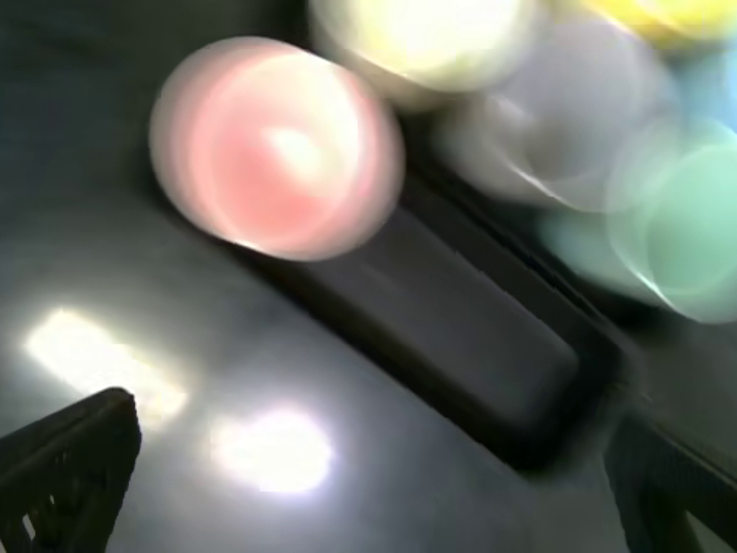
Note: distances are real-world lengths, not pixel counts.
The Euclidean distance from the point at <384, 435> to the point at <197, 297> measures 0.13 meters.
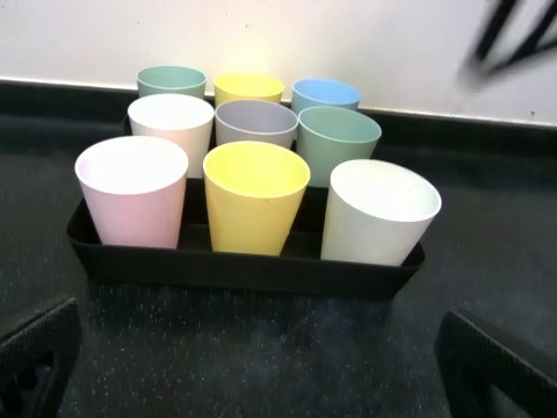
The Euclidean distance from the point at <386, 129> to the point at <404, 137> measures 0.03 meters.
